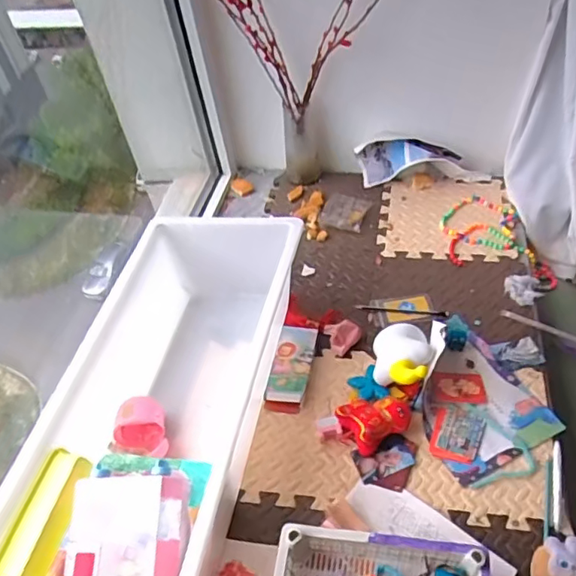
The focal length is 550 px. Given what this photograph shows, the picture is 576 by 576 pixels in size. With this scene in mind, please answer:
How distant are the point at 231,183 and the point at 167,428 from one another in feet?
2.421

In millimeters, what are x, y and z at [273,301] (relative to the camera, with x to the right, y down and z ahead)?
(-26, 27, 1022)

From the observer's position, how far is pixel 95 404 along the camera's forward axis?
1.170m

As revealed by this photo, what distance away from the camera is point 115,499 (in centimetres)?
72.5

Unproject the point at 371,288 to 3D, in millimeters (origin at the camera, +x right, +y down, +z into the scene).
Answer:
(176, 2, 1128)

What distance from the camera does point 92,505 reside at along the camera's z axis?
0.717 m

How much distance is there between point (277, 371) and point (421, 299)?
32.5 cm

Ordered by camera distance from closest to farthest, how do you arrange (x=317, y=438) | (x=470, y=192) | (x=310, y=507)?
(x=310, y=507) → (x=317, y=438) → (x=470, y=192)

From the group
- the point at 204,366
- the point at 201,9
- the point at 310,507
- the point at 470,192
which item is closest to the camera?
the point at 310,507

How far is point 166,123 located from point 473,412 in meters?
1.057

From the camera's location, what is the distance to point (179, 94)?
1.351 m

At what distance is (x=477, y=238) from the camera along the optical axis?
1195mm

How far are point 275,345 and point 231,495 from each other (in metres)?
0.278

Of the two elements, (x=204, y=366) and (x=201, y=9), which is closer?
(x=204, y=366)

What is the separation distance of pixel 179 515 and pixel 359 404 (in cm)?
32.3

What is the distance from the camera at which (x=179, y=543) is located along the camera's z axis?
2.252ft

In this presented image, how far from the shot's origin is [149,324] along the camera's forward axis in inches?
46.25

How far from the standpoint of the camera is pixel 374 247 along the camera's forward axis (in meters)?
1.231

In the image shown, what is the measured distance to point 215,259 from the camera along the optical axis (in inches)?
44.29

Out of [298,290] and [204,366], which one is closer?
[204,366]

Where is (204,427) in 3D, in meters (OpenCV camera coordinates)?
(-0.139, 0.235, 0.922)

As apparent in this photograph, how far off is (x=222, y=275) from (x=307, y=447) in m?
0.420

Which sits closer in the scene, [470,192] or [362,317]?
[362,317]
